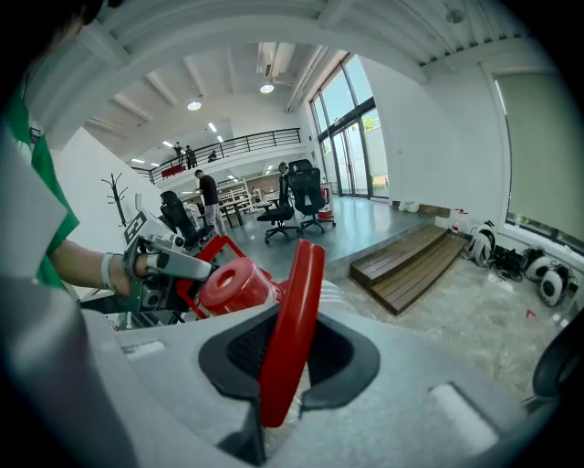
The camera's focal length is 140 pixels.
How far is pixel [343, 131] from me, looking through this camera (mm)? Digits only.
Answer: 3744
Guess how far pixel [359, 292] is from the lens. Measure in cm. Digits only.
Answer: 129.8
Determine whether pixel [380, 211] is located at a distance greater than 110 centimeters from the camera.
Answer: yes
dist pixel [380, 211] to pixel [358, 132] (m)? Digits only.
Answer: 2.626
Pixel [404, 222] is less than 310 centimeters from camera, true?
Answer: yes
